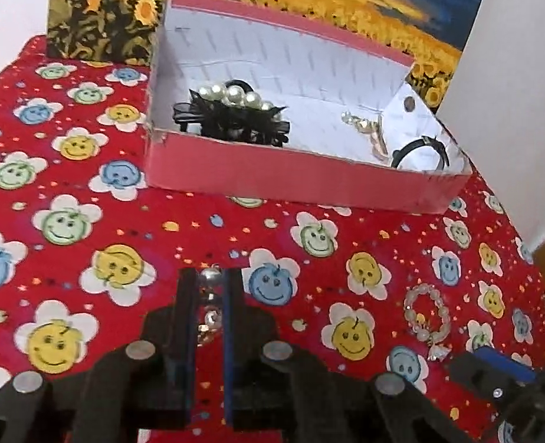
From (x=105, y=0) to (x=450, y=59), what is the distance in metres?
0.416

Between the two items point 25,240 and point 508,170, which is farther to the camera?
point 508,170

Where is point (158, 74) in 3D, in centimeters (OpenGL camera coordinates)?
(-10.8, 14.4, -31.9)

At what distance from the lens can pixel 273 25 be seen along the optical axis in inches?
12.07

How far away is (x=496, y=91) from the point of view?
0.506m

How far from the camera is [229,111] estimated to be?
0.778ft

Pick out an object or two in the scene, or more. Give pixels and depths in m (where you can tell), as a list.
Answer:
- small silver earring (210, 278)
- pink box (273, 165): 0.227 m
- black hair band (420, 154)
- red smiley-flower cloth (73, 262): 0.172 m

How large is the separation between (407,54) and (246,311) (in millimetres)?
402

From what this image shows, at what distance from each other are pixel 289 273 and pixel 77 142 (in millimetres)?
174

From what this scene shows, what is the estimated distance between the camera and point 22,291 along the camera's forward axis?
150mm

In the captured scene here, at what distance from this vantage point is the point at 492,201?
15.13 inches

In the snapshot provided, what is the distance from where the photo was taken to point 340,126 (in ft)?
1.181

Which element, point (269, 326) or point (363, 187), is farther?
point (363, 187)

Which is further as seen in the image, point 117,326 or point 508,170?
point 508,170

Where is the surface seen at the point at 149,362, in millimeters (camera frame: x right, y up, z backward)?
(-26, -32, -73)

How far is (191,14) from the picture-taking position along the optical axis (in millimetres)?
280

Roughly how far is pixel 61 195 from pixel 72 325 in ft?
0.284

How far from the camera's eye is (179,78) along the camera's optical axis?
32.8 cm
